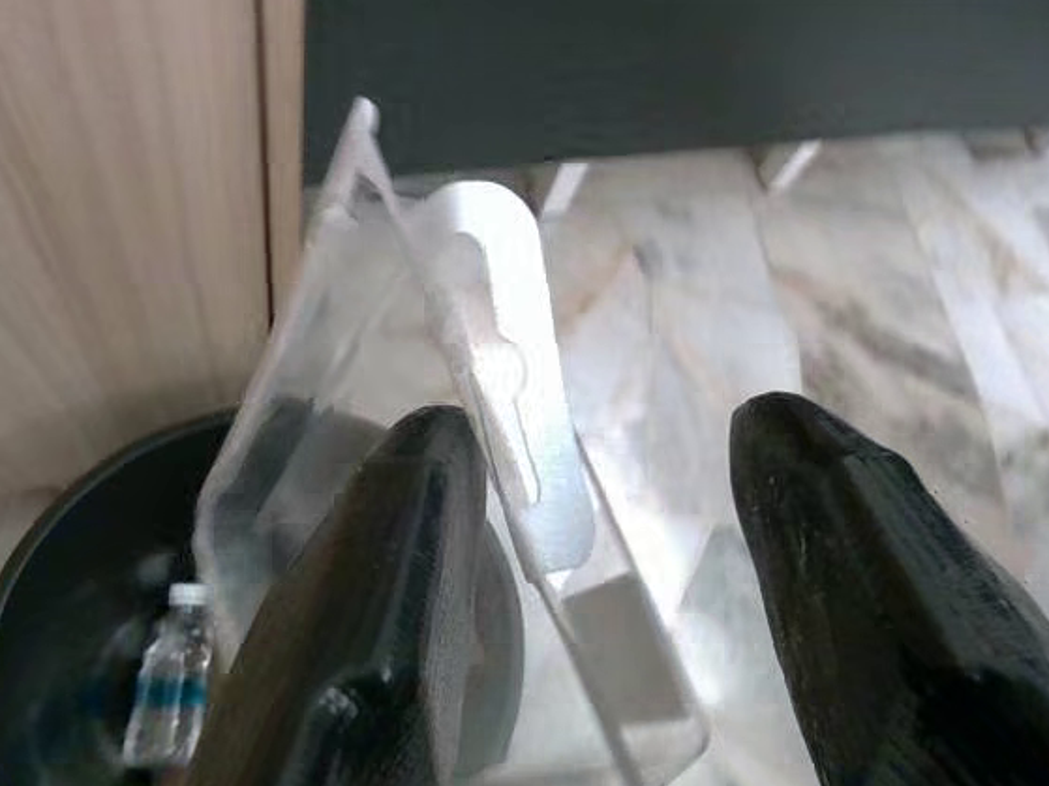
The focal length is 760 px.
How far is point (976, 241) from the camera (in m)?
1.24
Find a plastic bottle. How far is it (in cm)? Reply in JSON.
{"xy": [171, 683], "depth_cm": 57.6}
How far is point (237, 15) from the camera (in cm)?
29.3
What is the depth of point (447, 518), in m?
0.07
